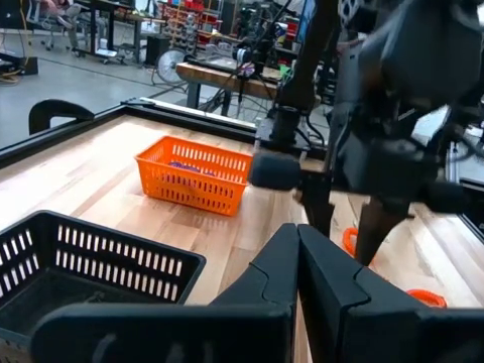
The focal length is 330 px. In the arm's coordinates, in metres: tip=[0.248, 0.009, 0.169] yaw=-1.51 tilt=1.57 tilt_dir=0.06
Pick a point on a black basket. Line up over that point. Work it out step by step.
Black basket: at (57, 262)
Where the gripper would land: below the image
Gap right in the image: about -0.176 m
Gap up in the image: about 0.154 m
Image right, in the arm's axes = (cos(yaw), sin(yaw)) = (cos(-1.51), sin(-1.51)) = (0.061, -0.998)
Image up, in the arm's axes = (-sin(yaw), cos(yaw)) = (0.998, 0.061)
Move = gap right * image right + gap up * image up = -0.176 * (0.061, -0.998) + 0.154 * (0.998, 0.061) = (0.143, 0.185) m
Target = tip + move = (0.248, 0.009) + (0.143, 0.185) = (0.391, 0.194) m
Distance to move = sqrt(0.143^2 + 0.185^2) = 0.234 m
Already lined up (within 0.02 m)? 0.234 >= 0.02, so no
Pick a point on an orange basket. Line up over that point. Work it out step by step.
Orange basket: at (205, 187)
Where the gripper would land: below the image
Gap right in the image: about -0.076 m
Gap up in the image: about 0.303 m
Image right, in the arm's axes = (cos(yaw), sin(yaw)) = (cos(-1.51), sin(-1.51)) = (0.061, -0.998)
Image up, in the arm's axes = (-sin(yaw), cos(yaw)) = (0.998, 0.061)
Move = gap right * image right + gap up * image up = -0.076 * (0.061, -0.998) + 0.303 * (0.998, 0.061) = (0.298, 0.094) m
Target = tip + move = (0.248, 0.009) + (0.298, 0.094) = (0.546, 0.103) m
Distance to move = sqrt(0.298^2 + 0.094^2) = 0.312 m
Already lined up (within 0.02 m)? 0.312 >= 0.02, so no
